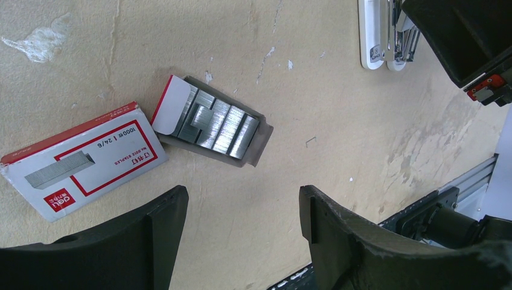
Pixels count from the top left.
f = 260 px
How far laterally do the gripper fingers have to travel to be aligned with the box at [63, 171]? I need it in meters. 0.093 left
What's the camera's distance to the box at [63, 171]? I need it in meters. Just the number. 0.132
